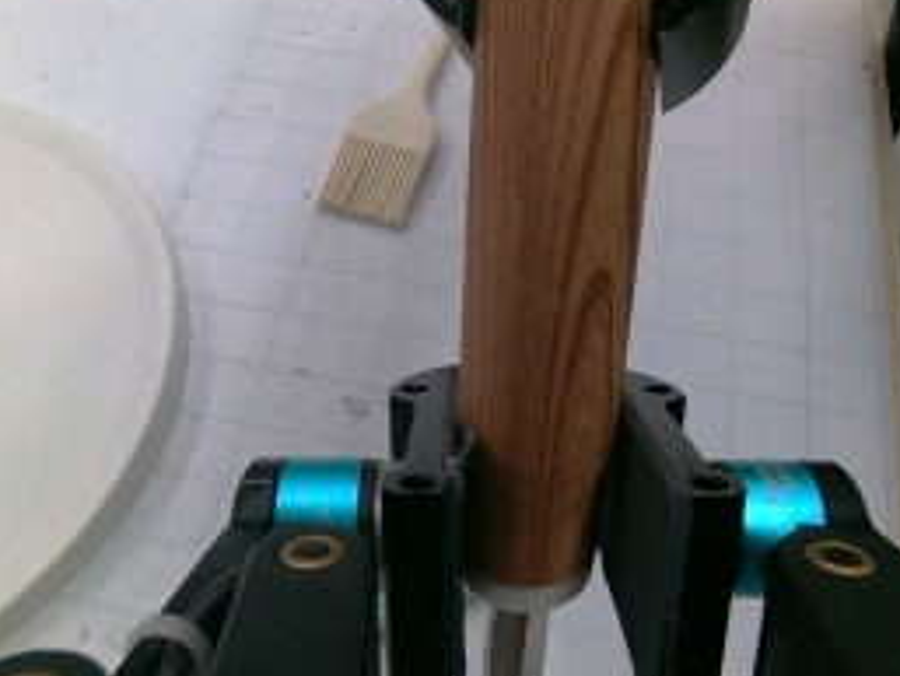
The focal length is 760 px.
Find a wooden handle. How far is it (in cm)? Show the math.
Location: (555, 271)
Opposite edges: (463, 275), (631, 284)
Size in pixels = √((631 − 463)² + (284 − 275)²) = 168 px
True size ≈ 1.7 cm
Depth = focal length × true size ÷ size in pixels = 760 × 1.7 ÷ 168 = 7.7 cm
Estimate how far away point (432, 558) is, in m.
0.068
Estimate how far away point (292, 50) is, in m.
0.295
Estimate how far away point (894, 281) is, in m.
0.254
